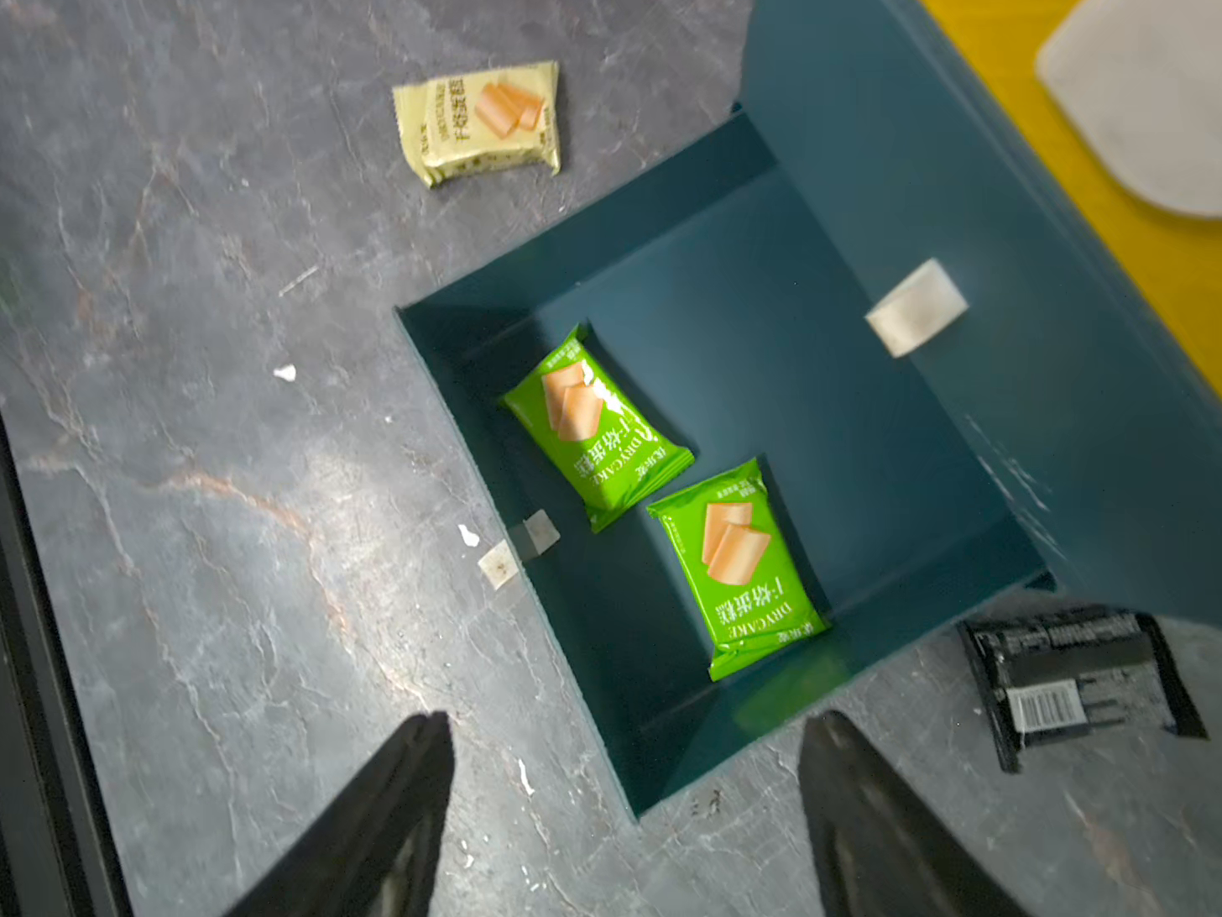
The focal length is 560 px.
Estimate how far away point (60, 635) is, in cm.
25.9
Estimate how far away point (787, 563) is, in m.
0.232
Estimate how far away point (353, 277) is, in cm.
27.8
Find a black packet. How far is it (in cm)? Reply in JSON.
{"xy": [1078, 680], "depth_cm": 22.1}
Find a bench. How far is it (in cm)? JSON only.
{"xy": [185, 526], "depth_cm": 26.4}
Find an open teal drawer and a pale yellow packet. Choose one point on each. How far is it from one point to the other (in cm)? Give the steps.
Open teal drawer: pixel (792, 337), depth ≈ 25.9 cm
Pale yellow packet: pixel (480, 121), depth ≈ 27.0 cm
Gap in the image plane ≈ 17.6 cm
Depth gap = 27.0 − 25.9 = 1.1 cm
Total distance = √(gap in the image plane² + depth gap²) = √(17.6² + 1.1²) = 17.6 cm
